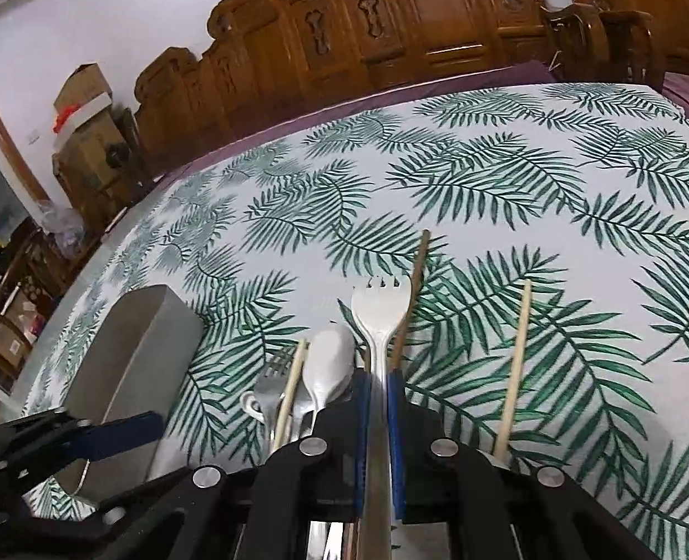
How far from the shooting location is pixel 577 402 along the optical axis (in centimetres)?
13.5

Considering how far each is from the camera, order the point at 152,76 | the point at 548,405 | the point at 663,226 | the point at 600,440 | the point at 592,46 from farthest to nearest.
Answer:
the point at 152,76 → the point at 592,46 → the point at 663,226 → the point at 548,405 → the point at 600,440

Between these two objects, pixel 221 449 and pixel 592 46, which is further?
pixel 592 46

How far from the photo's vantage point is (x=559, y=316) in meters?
0.17

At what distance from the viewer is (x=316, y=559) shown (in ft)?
0.43

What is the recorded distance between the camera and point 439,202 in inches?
11.56

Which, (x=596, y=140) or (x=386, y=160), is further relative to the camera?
(x=386, y=160)

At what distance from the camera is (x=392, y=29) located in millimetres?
960

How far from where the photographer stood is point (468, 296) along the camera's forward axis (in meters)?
0.21

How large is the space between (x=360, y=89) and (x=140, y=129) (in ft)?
4.76

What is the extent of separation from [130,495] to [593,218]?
13.07 inches

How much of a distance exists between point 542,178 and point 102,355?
474mm

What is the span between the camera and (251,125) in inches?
55.45

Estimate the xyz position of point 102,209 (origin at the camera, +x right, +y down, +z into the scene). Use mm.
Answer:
(-1377, -410, 1554)

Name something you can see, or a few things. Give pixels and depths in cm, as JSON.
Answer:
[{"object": "pale fork", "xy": [380, 311], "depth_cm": 13.4}, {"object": "desk", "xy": [629, 200], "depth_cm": 20.3}]

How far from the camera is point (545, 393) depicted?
14.6cm

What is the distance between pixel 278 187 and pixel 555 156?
35.8 centimetres

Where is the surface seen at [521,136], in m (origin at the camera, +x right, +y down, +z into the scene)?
(0.197, -0.167, 0.327)
